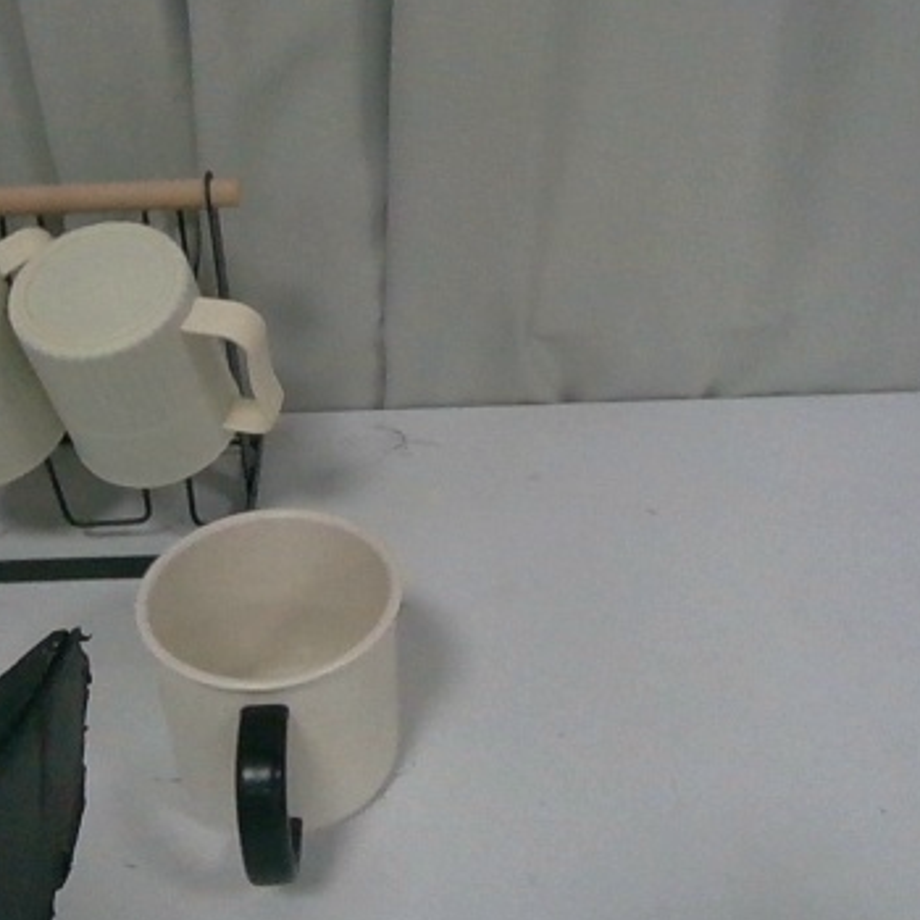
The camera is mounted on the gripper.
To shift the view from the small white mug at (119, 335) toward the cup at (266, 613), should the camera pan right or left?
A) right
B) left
A
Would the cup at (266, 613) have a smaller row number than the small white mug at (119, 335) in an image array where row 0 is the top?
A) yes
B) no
B
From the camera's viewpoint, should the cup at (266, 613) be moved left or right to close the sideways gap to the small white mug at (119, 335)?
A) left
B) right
A
